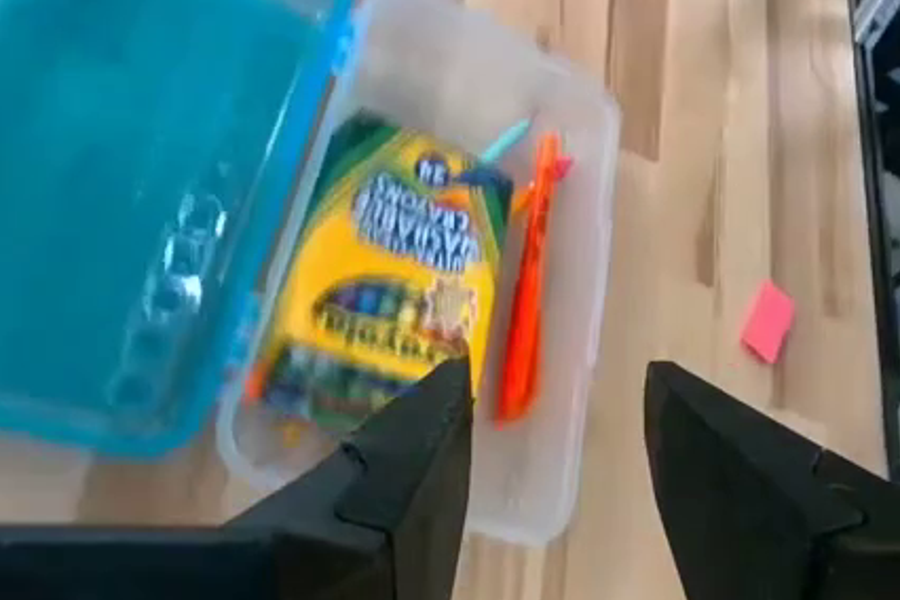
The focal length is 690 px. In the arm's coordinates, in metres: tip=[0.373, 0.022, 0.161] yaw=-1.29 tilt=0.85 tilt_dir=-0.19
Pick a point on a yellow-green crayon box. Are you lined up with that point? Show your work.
Yellow-green crayon box: at (381, 252)
Where the gripper would land, going straight down: (325, 487)
Error right in the image: about 0.003 m
Error up in the image: about 0.078 m
Image right, in the arm's axes = (cos(yaw), sin(yaw)) = (cos(-1.29), sin(-1.29)) = (0.277, -0.961)
Image up, in the arm's axes = (-sin(yaw), cos(yaw)) = (0.961, 0.277)
Move = error right * image right + error up * image up = 0.003 * (0.277, -0.961) + 0.078 * (0.961, 0.277) = (0.076, 0.019) m
Goal = tip + move = (0.373, 0.022) + (0.076, 0.019) = (0.449, 0.041) m
Length of the move = sqrt(0.076^2 + 0.019^2) = 0.078 m
Lined up (within 0.02 m)? 0.078 >= 0.02, so no
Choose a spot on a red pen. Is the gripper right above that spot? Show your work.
Red pen: at (531, 271)
Where the gripper would land, going straight down: (325, 487)
Error right in the image: about 0.078 m
Error up in the image: about 0.094 m
Image right, in the arm's axes = (cos(yaw), sin(yaw)) = (cos(-1.29), sin(-1.29)) = (0.277, -0.961)
Image up, in the arm's axes = (-sin(yaw), cos(yaw)) = (0.961, 0.277)
Move = error right * image right + error up * image up = 0.078 * (0.277, -0.961) + 0.094 * (0.961, 0.277) = (0.112, -0.049) m
Goal = tip + move = (0.373, 0.022) + (0.112, -0.049) = (0.485, -0.027) m
Length of the move = sqrt(0.112^2 + (-0.049)^2) = 0.122 m
Lined up (within 0.02 m)? 0.122 >= 0.02, so no
